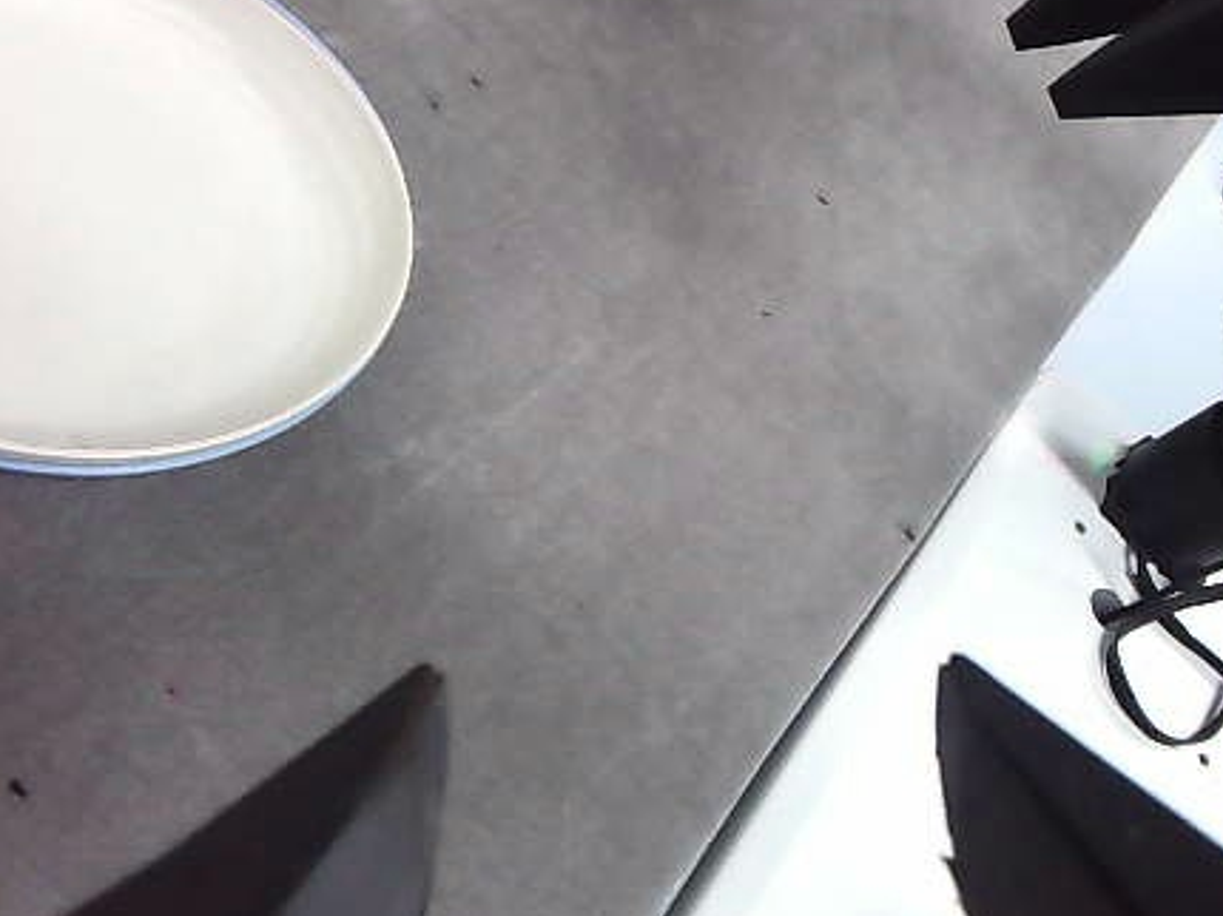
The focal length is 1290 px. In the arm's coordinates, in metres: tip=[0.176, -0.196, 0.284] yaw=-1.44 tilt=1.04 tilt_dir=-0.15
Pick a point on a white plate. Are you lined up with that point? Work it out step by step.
White plate: pixel (52, 174)
Going straight down, the gripper lands: below the image
Error right in the image: about -0.108 m
Error up in the image: about 0.239 m
Image right, in the arm's axes = (cos(yaw), sin(yaw)) = (cos(-1.44), sin(-1.44)) = (0.130, -0.991)
Image up, in the arm's axes = (-sin(yaw), cos(yaw)) = (0.991, 0.130)
Move = error right * image right + error up * image up = -0.108 * (0.130, -0.991) + 0.239 * (0.991, 0.130) = (0.223, 0.138) m
Target = tip + move = (0.176, -0.196) + (0.223, 0.138) = (0.399, -0.058) m
Distance to move = sqrt(0.223^2 + 0.138^2) = 0.262 m
Lined up (within 0.02 m)? 0.262 >= 0.02, so no
